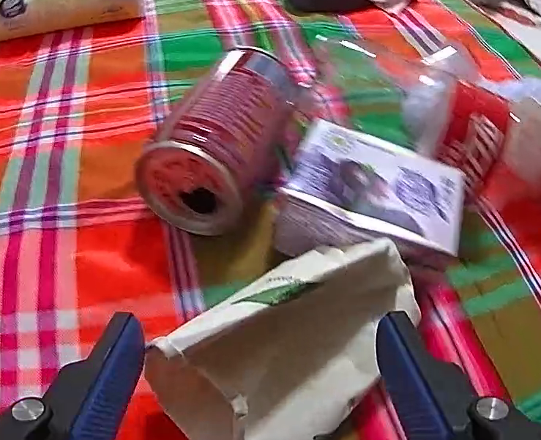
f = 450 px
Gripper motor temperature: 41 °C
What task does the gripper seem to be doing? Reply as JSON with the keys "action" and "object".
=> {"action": "picking up or putting down", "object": "crumpled white paper item"}
Looking at this photo, what's the depth of the red can at 218,151 in cm? Number only.
=> 17.1
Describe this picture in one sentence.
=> Two dark gripper fingers are at a crumpled white paper item on a bright plaid cloth, with a red can, a purple and white box and a clear bottle with a red label nearby.
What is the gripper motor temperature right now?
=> 41 °C
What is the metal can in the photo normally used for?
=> It is normally used to hold a drink.
